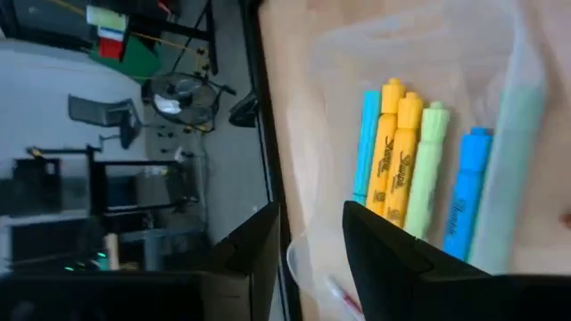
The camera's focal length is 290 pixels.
<question>Which has the lower depth value, point 370,167 or point 80,86? Tell me briefly.</question>
<answer>Going with point 370,167.</answer>
<question>Say the depth of point 281,268. Answer in meters. A rough figure will do. Tell me briefly.</question>
<answer>0.38 m or so.</answer>
<question>Which is further off, point 487,245 or point 94,185? Tell me briefly.</question>
<answer>Point 94,185 is farther.</answer>
<question>What's the depth to point 102,242 in meters? A rough figure will do. Tell me briefly.</question>
<answer>Approximately 2.62 m.</answer>
<question>In this picture, how far from the camera is point 293,209 in meters? A rough figure will do. Tell me briefly.</question>
<answer>About 0.38 m from the camera.</answer>
<question>Work out how far point 80,86 is from point 293,209. Answer in meters. A rough figure will do. Tell me briefly.</question>
<answer>Somewhere around 4.53 m.</answer>
